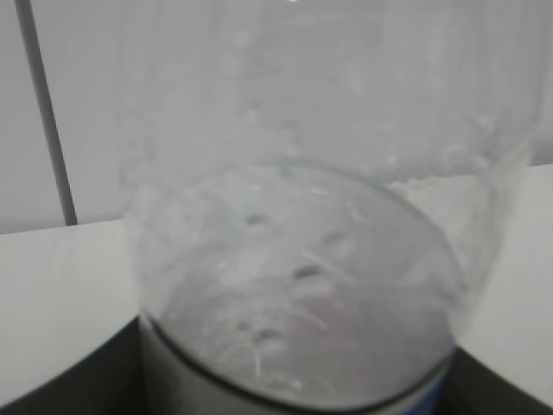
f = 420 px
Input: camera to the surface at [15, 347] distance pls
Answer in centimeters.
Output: 22.1
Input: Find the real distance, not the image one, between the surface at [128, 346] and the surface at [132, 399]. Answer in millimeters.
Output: 12
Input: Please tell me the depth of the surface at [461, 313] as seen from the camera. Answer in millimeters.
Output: 260
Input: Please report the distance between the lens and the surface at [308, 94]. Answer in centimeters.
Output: 33.6
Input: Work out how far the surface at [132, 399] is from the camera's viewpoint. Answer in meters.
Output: 0.075
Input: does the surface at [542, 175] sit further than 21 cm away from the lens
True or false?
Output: True
